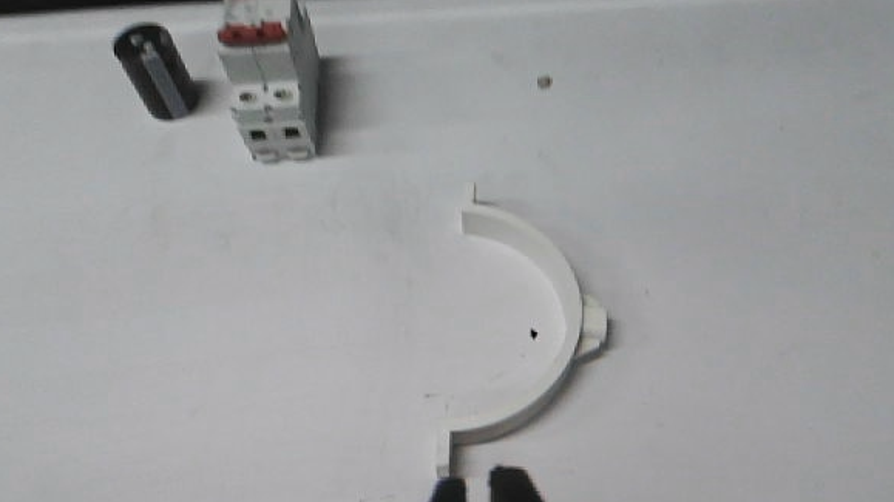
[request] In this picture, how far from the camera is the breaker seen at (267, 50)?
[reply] 14 inches
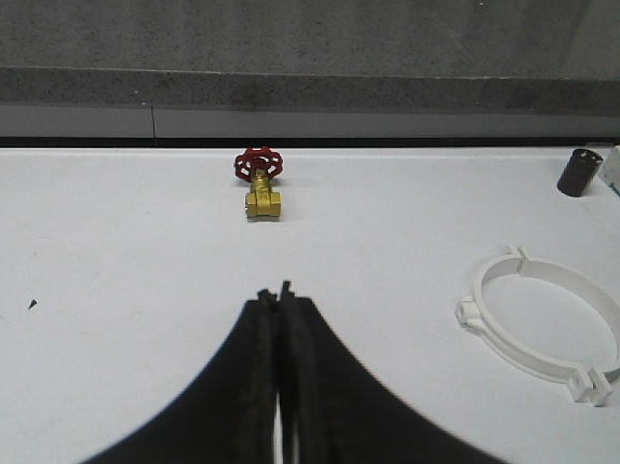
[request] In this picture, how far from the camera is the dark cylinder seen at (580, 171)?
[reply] 23 inches
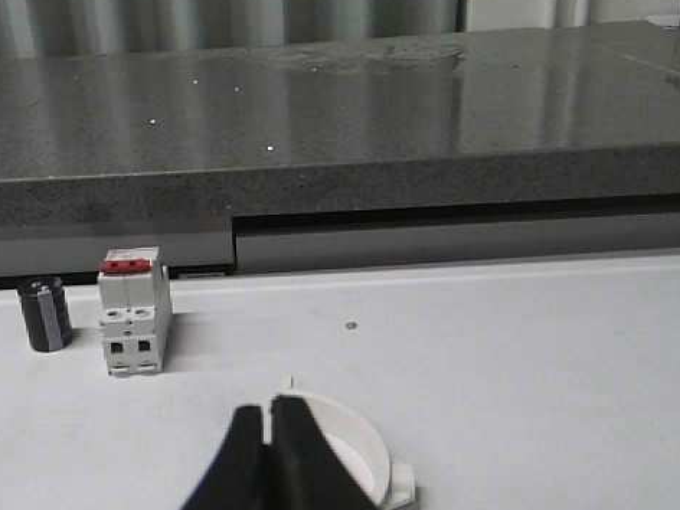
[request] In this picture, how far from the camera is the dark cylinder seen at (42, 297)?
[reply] 19 inches
